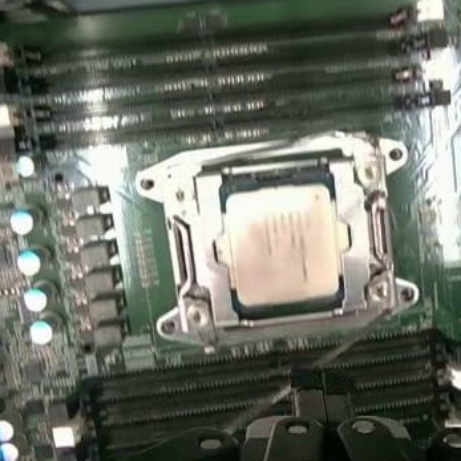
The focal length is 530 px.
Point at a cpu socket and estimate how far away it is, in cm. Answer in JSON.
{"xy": [278, 225], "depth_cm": 19.6}
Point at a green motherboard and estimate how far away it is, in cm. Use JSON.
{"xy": [27, 235], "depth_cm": 19.6}
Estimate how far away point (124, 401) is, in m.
0.204
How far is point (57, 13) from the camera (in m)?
0.188
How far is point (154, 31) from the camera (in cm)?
19.1
